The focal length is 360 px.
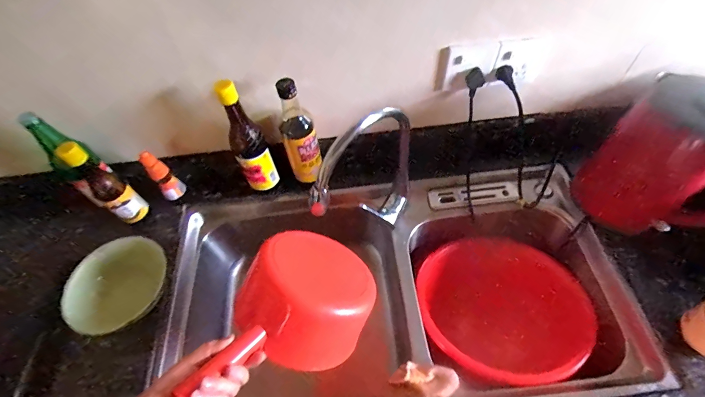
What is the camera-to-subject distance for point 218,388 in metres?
0.411

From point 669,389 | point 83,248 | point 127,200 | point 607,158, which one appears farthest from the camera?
point 83,248

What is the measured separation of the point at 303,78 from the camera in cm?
65.5

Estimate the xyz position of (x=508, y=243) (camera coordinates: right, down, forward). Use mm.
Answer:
(325, 95, 740)

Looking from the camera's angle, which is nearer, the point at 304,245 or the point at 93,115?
the point at 304,245

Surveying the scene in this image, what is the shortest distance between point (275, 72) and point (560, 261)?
25.64 inches

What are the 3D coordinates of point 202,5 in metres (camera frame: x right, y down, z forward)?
(-0.278, -0.357, 0.657)

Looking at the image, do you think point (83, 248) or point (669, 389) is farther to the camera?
point (83, 248)

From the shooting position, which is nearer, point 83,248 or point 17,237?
point 17,237

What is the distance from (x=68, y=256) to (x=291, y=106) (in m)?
0.561

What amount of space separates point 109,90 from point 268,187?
332 millimetres

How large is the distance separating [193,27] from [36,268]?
1.832 feet

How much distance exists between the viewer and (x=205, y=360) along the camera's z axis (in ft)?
1.434

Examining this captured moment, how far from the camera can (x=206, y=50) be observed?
0.781 m

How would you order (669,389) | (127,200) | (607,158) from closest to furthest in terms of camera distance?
(669,389) < (607,158) < (127,200)

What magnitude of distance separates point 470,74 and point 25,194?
0.824m

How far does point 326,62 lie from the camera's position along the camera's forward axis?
63.2cm

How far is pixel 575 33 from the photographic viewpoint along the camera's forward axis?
2.015ft

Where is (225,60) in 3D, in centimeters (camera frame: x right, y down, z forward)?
(-30.6, -33.4, 85.8)

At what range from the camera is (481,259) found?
0.747 meters

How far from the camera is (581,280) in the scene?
66.7 cm

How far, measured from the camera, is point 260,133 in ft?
2.118

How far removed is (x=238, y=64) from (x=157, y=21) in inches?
14.13
